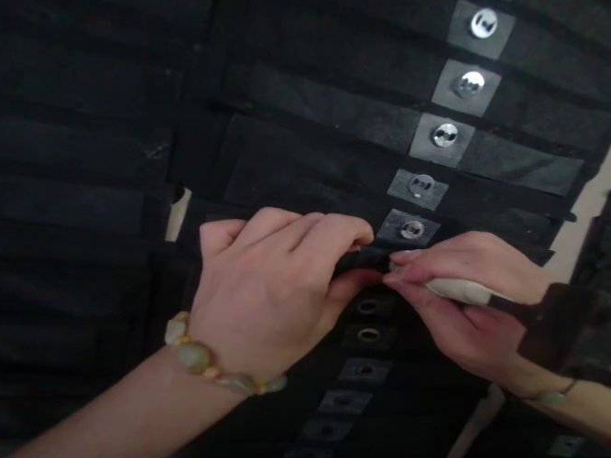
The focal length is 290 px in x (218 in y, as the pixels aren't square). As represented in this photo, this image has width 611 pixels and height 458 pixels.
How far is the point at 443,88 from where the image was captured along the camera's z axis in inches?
6.97

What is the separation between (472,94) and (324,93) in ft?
0.308

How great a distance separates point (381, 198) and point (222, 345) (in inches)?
5.68

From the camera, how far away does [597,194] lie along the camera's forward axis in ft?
0.704

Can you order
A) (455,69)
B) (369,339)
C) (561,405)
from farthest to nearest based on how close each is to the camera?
(369,339) → (455,69) → (561,405)

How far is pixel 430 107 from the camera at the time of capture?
177 mm

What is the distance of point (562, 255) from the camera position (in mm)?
223

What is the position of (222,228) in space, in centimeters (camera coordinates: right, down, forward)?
(-4.6, 0.0, 16.9)

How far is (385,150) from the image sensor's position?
18.1 centimetres

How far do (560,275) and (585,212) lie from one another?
0.073 m

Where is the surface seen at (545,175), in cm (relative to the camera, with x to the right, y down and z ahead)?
(17.7, -5.3, 20.2)

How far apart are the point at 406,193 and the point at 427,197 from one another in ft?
0.051

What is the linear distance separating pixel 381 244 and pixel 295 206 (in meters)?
0.069

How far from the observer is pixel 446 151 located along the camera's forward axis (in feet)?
0.610

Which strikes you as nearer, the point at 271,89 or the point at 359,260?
the point at 271,89

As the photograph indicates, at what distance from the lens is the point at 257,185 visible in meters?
0.180

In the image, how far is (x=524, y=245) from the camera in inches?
8.35

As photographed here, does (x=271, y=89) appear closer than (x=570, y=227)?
Yes

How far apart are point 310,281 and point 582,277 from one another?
0.256m

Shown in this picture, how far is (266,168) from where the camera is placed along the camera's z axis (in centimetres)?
17.8

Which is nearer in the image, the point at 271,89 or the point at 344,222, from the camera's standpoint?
the point at 344,222

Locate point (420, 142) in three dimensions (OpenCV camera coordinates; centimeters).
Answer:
(7.3, -7.3, 18.1)

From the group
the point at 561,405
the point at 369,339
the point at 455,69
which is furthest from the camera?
the point at 369,339
